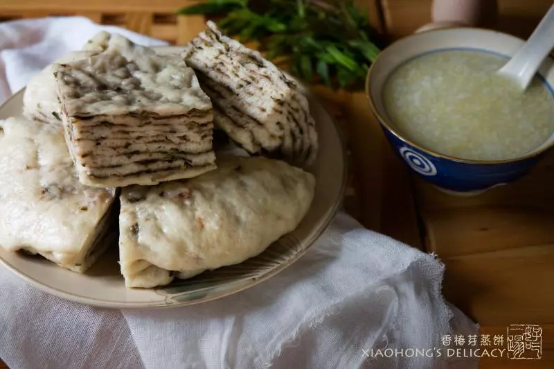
the folded flatbread near x=209, y=219 estimated length	120 mm.
